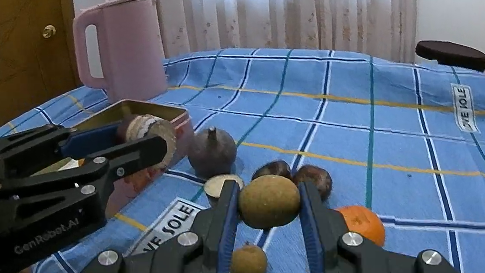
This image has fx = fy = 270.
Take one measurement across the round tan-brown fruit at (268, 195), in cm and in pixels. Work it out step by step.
Physical span ≈ 2.3 cm
Edges: (265, 175), (273, 227)
Span in pixels = √((273 − 265)² + (227 − 175)²) = 53 px
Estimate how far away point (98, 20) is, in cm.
41.9
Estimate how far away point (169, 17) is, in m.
1.047
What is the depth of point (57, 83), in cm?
90.4
